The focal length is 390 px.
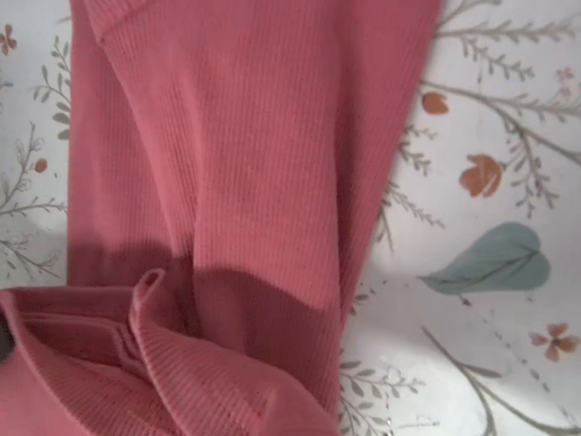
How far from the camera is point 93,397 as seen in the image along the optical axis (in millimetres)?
130

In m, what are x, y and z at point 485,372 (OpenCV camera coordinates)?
(0.060, 0.045, 0.122)

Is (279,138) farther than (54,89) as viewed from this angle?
No

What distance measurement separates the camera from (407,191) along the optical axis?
0.417 ft

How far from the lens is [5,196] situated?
0.603 ft

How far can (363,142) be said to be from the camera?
0.126 meters

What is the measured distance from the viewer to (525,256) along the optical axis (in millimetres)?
118

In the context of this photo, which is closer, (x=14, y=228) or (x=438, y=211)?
(x=438, y=211)

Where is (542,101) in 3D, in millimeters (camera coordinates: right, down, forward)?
(69, -29, 116)

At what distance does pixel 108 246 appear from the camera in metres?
0.152

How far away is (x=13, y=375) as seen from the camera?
0.153 metres

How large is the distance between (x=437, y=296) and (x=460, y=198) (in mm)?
29

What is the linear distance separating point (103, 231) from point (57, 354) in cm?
4.8

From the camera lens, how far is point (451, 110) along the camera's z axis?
123mm

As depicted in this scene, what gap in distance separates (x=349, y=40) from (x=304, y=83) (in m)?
0.020

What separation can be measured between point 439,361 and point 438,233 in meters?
0.038

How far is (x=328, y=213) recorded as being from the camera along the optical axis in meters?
0.120

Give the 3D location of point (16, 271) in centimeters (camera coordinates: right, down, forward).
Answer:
(-13.5, 2.5, 18.4)

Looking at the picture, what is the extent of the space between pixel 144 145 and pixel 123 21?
0.123 ft

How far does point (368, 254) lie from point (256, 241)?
0.038 meters

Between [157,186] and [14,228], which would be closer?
[157,186]
